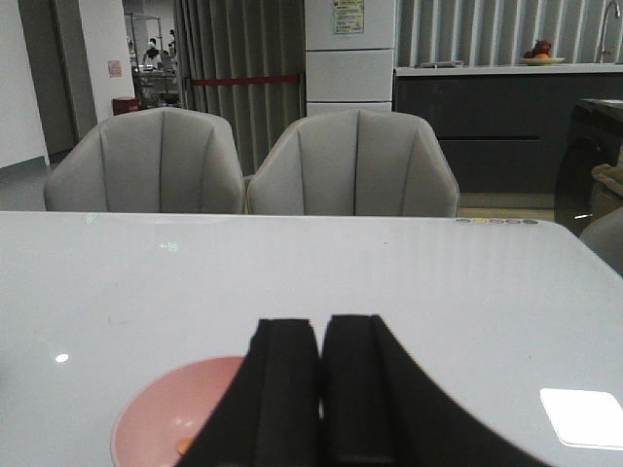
Q1. Which of these is closer to the viewer: the surface at (361,398) or the surface at (622,183)?
A1. the surface at (361,398)

Q2. Which is further off, the surface at (131,254) or the surface at (432,188)?
A2. the surface at (432,188)

Q3. Tell me the distance from the viewpoint to the surface at (474,384). (in m)
A3. 0.437 meters

Q4. is the surface at (603,203) nearer to camera compared to the surface at (305,362)
Write 1 for yes and 0 for no.
A4. 0

